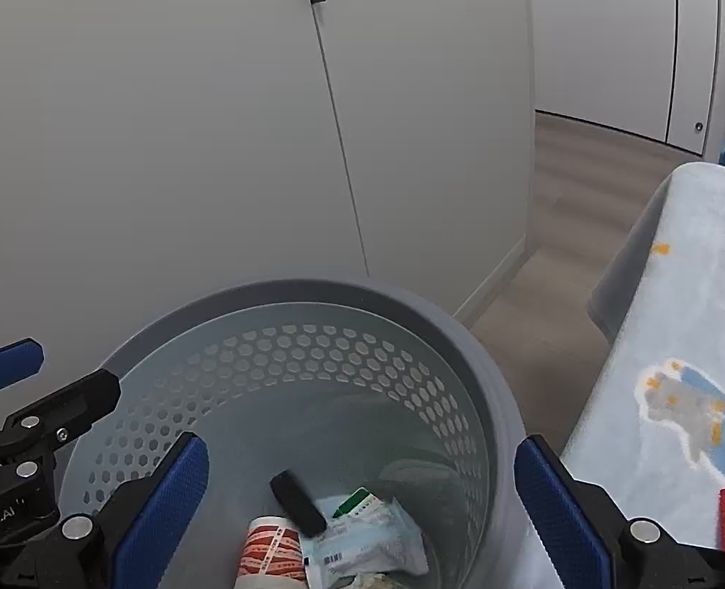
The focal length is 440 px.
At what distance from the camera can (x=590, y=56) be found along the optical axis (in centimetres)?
135.7

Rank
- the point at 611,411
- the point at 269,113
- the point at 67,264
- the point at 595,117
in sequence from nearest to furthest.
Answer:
the point at 611,411 → the point at 67,264 → the point at 269,113 → the point at 595,117

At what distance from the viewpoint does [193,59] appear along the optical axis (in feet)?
0.984

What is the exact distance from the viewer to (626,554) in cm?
6.3

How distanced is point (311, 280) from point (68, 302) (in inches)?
7.88

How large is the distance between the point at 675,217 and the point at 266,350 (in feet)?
1.133

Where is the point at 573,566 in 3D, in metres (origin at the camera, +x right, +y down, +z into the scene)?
(0.044, 0.056, 0.072)

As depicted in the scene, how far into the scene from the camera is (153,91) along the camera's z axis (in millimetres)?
287

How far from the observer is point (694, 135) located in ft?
4.040

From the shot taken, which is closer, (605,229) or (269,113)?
(269,113)

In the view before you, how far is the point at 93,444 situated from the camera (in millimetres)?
235

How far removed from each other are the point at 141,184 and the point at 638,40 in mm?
1684

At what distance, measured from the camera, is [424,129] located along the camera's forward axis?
552 mm

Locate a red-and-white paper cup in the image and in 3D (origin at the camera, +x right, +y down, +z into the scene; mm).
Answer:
[270,566], at (-79, 230, 318)

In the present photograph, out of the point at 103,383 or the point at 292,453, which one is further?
the point at 292,453

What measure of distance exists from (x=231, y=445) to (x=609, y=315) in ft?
1.509

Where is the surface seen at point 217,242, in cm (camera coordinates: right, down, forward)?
(-13.1, -4.9, 38.5)

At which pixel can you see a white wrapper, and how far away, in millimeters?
[370, 541], 333 millimeters

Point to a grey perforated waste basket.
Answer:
(477, 386)

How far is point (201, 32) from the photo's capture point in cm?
29.3

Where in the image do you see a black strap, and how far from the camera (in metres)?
(298, 503), 0.385 metres
